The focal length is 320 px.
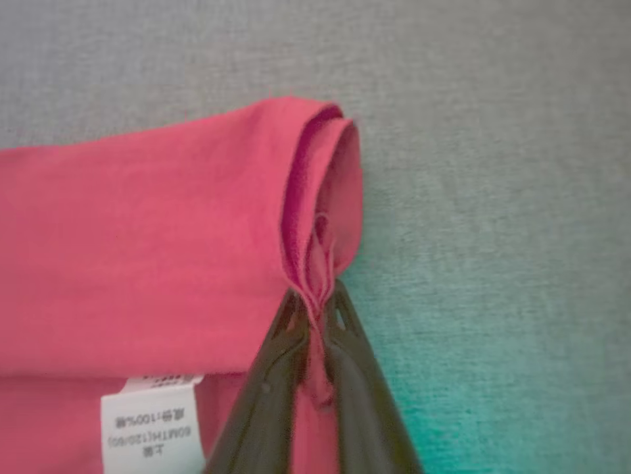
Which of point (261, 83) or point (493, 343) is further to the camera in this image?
point (261, 83)

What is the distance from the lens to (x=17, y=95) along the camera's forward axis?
0.150 meters

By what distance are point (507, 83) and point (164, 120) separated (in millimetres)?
140

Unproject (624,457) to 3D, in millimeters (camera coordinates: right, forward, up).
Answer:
(92, 87, -65)

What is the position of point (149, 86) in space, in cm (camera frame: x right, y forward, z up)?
(-7.3, 14.4, 6.6)

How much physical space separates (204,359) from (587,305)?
124mm

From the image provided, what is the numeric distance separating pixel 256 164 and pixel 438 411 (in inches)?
3.99

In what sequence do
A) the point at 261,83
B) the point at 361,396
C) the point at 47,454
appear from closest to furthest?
the point at 361,396 → the point at 47,454 → the point at 261,83

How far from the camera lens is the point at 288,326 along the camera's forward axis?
8.4 centimetres

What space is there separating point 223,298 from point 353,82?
100 millimetres

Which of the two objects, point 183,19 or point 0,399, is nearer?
point 0,399

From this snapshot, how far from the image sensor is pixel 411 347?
0.101 m

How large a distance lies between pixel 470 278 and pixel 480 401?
0.038 m

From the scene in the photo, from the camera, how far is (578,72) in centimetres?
13.4

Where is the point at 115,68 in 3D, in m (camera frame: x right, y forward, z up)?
(-0.092, 0.150, 0.077)

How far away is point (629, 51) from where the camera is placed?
0.138 meters

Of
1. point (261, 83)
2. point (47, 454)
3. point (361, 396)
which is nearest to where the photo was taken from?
point (361, 396)

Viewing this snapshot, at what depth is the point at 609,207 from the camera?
112 millimetres

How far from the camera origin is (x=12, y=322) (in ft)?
0.347

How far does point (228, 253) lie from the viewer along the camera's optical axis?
111mm

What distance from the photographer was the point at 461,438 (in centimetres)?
9.2

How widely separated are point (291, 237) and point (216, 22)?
0.122 meters
